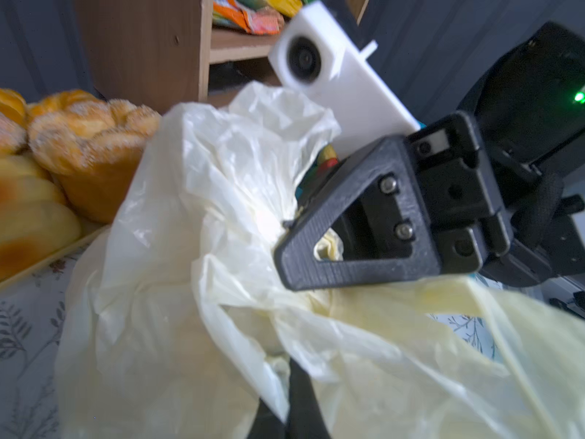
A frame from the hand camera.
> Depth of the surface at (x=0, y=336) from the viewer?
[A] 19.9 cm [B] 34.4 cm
A
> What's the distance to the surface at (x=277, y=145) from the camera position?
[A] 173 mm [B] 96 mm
B
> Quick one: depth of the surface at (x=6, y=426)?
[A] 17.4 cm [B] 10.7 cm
A
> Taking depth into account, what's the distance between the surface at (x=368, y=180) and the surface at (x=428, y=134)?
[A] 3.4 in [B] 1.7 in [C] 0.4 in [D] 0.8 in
B
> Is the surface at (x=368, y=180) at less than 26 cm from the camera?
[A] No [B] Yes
B
